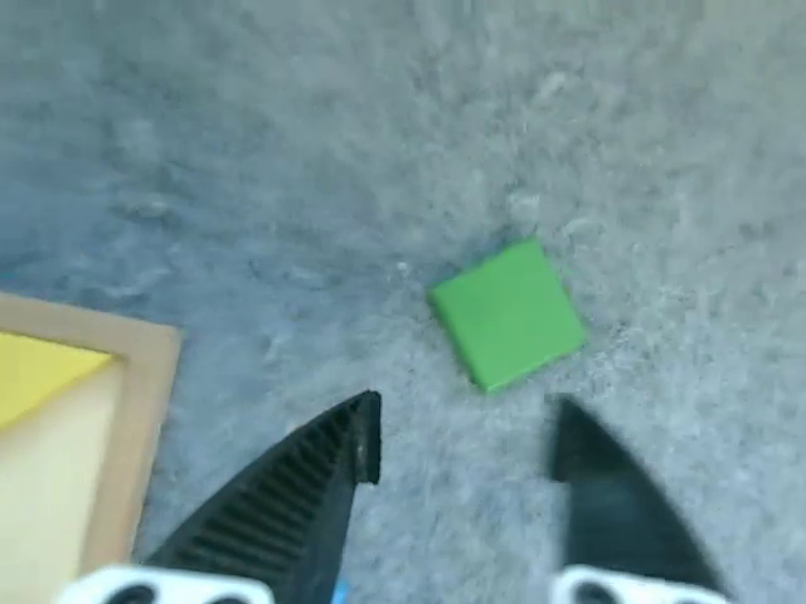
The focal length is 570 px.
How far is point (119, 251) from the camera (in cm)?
16.8
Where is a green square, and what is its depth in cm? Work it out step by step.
Location: (508, 316)
Opposite edges: (454, 345), (564, 286)
Span in pixels = sqrt((564 - 454)^2 + (345 - 286)^2) = 125 px
Actual span ≈ 3.8 cm
Depth = focal length * actual span / span in pixels = 570 * 3.8 / 125 = 17.3 cm
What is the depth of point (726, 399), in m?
0.18
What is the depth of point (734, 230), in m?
0.18
